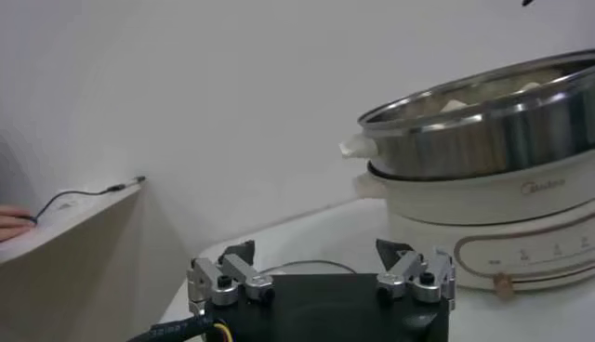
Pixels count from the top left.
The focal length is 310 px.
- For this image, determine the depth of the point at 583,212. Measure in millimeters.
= 297
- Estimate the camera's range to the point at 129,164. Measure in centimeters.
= 74.6
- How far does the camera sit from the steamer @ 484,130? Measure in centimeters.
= 28.6
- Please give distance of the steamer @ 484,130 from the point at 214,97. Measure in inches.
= 22.7
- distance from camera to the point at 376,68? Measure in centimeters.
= 69.2
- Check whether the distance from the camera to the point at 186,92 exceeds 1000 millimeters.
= no
